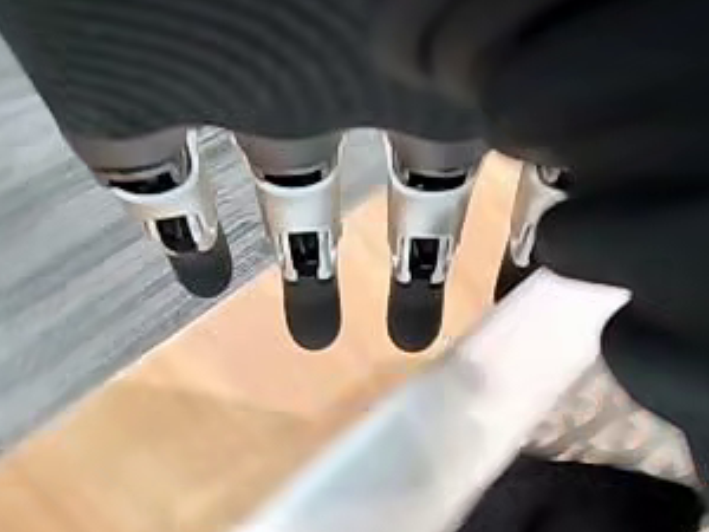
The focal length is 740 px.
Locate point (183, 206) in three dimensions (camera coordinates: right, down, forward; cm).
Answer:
(-3.2, -1.0, 14.4)

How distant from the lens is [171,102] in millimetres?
90

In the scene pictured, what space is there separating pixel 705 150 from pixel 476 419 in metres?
0.094

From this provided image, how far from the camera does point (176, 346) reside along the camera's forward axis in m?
0.258

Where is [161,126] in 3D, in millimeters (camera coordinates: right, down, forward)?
(-23, -16, 95)

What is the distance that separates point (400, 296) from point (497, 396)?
1.54 inches

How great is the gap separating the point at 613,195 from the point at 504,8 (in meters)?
0.017

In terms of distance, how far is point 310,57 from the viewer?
0.078m

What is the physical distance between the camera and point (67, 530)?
0.708ft

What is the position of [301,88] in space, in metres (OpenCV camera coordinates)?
(-0.005, -0.018, 0.083)

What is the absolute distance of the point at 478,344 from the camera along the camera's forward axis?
15.6 cm

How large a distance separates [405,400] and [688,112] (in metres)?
0.097

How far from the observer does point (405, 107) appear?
3.28 inches

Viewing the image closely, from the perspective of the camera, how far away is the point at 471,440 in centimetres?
13.7

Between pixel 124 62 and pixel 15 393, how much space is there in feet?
1.817

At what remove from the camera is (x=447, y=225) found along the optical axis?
0.499ft

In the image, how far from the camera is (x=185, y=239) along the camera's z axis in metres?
0.157
